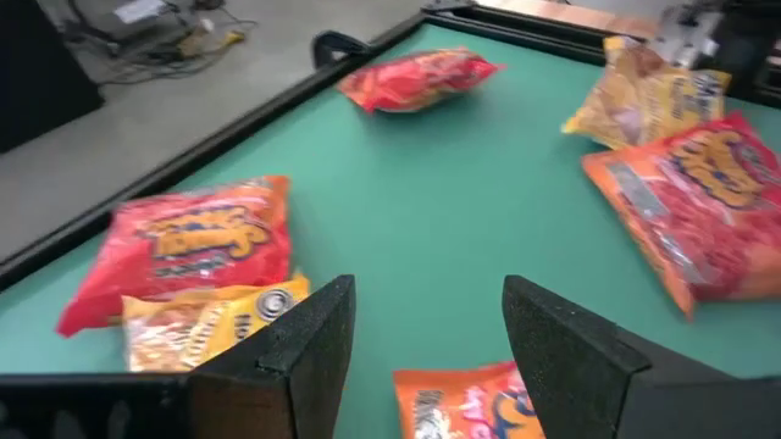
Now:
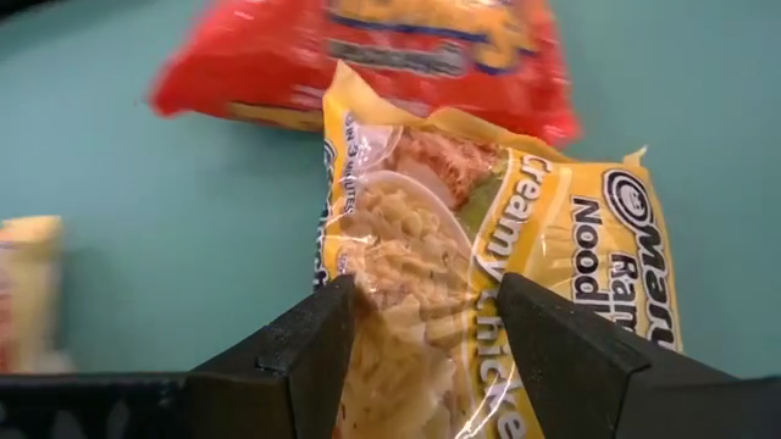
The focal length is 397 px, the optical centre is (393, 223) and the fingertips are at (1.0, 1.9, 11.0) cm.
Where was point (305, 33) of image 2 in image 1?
[142, 270]
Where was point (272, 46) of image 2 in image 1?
[123, 283]
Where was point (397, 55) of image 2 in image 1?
[192, 266]
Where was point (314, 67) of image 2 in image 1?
[149, 285]
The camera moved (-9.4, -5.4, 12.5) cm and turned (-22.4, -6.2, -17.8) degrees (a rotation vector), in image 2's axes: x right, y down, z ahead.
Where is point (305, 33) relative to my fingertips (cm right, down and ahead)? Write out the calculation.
Same point in image 1: (142, 270)
Lens distortion: small
Corrected for the turn = (142, 270) rotated by (22.4, 6.2, 17.8) degrees = (206, 41)
Disparity in x = 206 - 305 = -99 px
Pixels from centre = 206 - 393 = -187 px
Depth = (focal length * move right - pixels from centre * move ahead) / disparity = (397 * (-9.4) - (-187) * 12.5) / (-99) = (-3731.8 - (-2337.5)) / (-99) = -1394.3 / (-99) = 14.1 cm
Right of the camera = (x - centre x) * depth / focal length = (305 - 393) * 14.1 / 397 = -3.1 cm
Down from the camera = (y - centre y) * depth / focal length = (33 - 223) * 14.1 / 397 = -6.7 cm
Offset = (right, down, depth) - fingertips = (-3.1, -6.7, 14.1) - (1.0, 1.9, 11.0) = (-4.1, -8.6, 3.1) cm
Would the fingertips close on that exact spot? no
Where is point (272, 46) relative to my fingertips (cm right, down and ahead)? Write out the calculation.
Same point in image 1: (123, 283)
Lens distortion: small
Corrected for the turn = (123, 283) rotated by (22.4, 6.2, 17.8) degrees = (187, 49)
Disparity in x = 187 - 272 = -85 px
Pixels from centre = 187 - 393 = -206 px
Depth = (focal length * move right - pixels from centre * move ahead) / disparity = (397 * (-9.4) - (-206) * 12.5) / (-85) = (-3731.8 - (-2575)) / (-85) = -1156.8 / (-85) = 13.6 cm
Right of the camera = (x - centre x) * depth / focal length = (272 - 393) * 13.6 / 397 = -4.1 cm
Down from the camera = (y - centre y) * depth / focal length = (46 - 223) * 13.6 / 397 = -6.1 cm
Offset = (right, down, depth) - fingertips = (-4.1, -6.1, 13.6) - (1.0, 1.9, 11.0) = (-5.1, -8.0, 2.6) cm
Would the fingertips close on that exact spot? no
